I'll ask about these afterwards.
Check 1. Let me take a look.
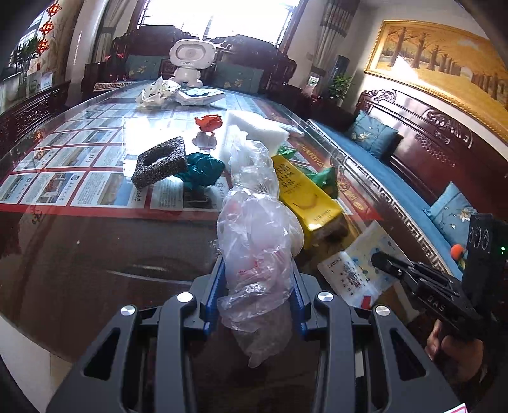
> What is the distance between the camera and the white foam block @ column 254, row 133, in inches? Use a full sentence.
From the viewpoint of this photo, the white foam block @ column 254, row 133 is 8.4 inches away.
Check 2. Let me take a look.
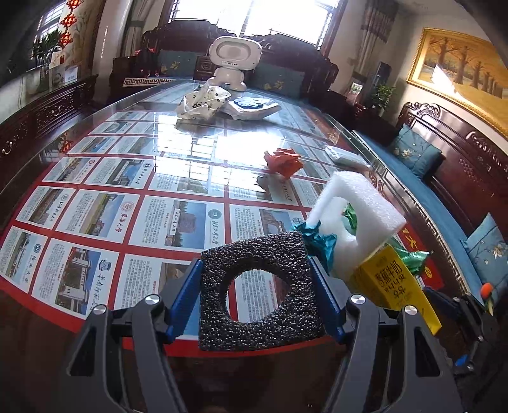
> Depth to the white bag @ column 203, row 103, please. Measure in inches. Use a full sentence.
From where the picture was taken, the white bag @ column 203, row 103 is about 15.2 inches away.
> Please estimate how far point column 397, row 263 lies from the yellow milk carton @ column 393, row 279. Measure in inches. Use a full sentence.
The yellow milk carton @ column 393, row 279 lies at a distance from point column 397, row 263 of about 0.8 inches.
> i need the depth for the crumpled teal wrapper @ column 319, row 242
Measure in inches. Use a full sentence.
From the viewpoint of this photo, the crumpled teal wrapper @ column 319, row 242 is 6.7 inches away.
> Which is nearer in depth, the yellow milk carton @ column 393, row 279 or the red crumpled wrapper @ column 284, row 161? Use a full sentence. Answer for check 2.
Between the yellow milk carton @ column 393, row 279 and the red crumpled wrapper @ column 284, row 161, the one closer to the camera is the yellow milk carton.
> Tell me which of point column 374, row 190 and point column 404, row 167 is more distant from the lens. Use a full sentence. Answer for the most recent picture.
Comparing how far point column 374, row 190 and point column 404, row 167 are from the camera, the farther is point column 404, row 167.
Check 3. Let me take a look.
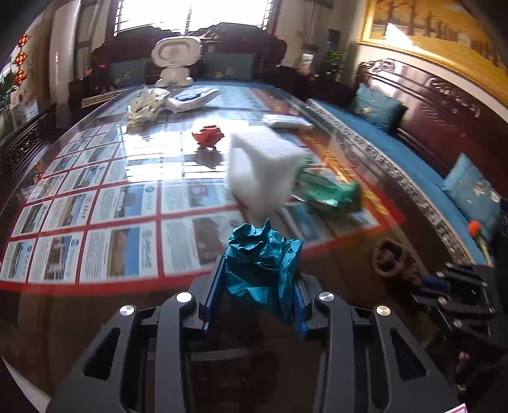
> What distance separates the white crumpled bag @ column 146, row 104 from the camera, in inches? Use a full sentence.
The z-distance from the camera to the white crumpled bag @ column 146, row 104 is 15.4 inches.
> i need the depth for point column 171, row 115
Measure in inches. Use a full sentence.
Point column 171, row 115 lies at roughly 17.8 inches from the camera.
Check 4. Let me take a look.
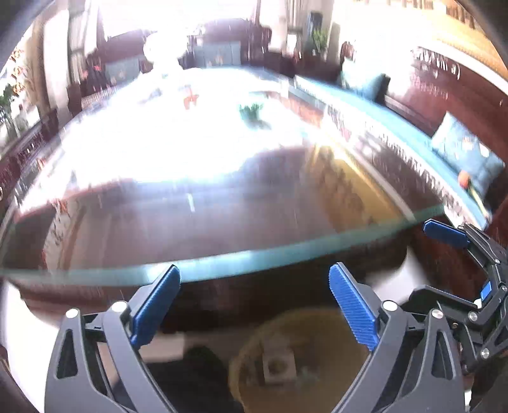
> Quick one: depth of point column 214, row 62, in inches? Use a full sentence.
Point column 214, row 62 lies at roughly 62.1 inches from the camera.
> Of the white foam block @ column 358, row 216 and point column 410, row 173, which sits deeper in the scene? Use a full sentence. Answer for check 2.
For the white foam block @ column 358, row 216 versus point column 410, row 173, the deeper object is point column 410, row 173.
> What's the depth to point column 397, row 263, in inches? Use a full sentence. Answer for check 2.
The range from the camera to point column 397, row 263 is 6.2 inches.
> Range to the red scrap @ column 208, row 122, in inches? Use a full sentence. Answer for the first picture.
The red scrap @ column 208, row 122 sits 13.8 inches from the camera.
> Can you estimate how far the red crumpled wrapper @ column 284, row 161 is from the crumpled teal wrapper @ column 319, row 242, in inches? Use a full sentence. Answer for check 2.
Measured in 3D, the distance from the crumpled teal wrapper @ column 319, row 242 to the red crumpled wrapper @ column 284, row 161 is 6.2 inches.
